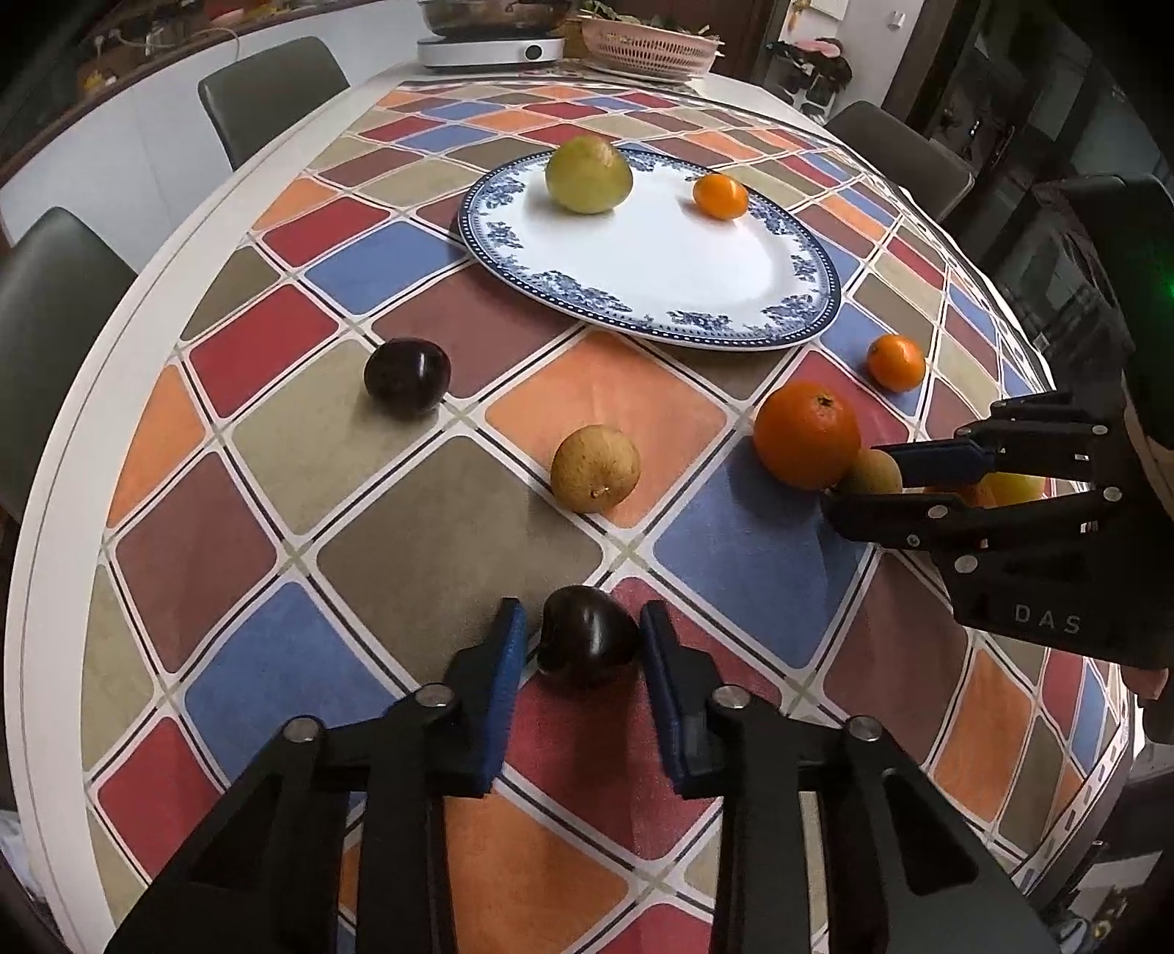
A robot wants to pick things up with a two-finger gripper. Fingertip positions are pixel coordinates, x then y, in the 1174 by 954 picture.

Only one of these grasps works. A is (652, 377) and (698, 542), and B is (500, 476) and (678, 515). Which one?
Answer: B

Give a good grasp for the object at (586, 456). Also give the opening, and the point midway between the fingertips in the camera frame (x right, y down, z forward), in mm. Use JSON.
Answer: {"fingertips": [[500, 470], [680, 501]], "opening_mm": 58, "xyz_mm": [3, -4, 143]}

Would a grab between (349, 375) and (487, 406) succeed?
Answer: Yes

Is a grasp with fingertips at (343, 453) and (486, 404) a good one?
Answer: No

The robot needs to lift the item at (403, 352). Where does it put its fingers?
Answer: [[344, 414], [480, 368]]

